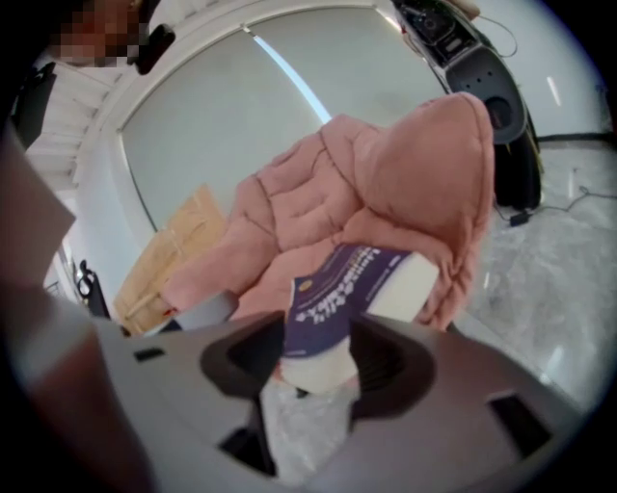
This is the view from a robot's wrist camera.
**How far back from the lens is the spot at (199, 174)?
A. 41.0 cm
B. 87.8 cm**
B.

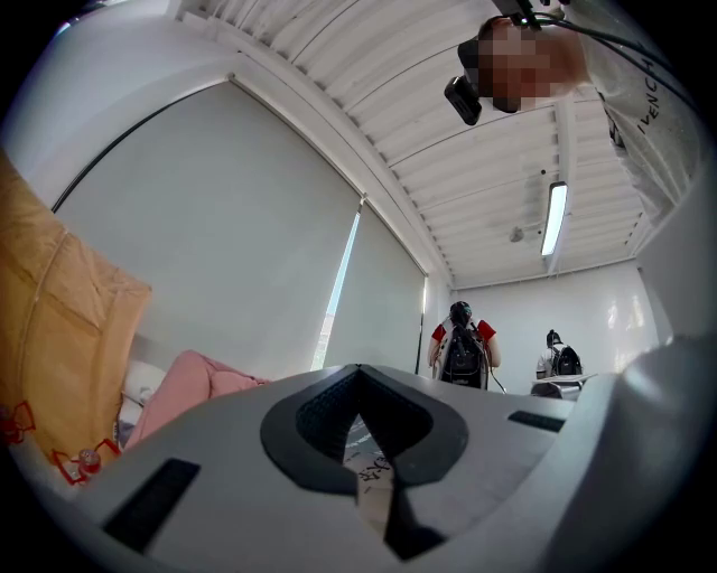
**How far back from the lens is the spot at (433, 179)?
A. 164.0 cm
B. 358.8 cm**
A.

